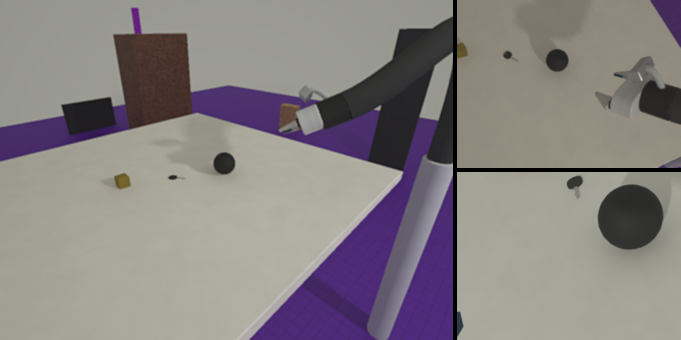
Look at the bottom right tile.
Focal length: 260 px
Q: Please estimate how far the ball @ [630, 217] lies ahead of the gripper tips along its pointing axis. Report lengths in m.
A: 0.163 metres
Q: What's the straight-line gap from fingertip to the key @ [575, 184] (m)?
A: 0.333 metres
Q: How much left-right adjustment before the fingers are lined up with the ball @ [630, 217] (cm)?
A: 5.1 centimetres to the right
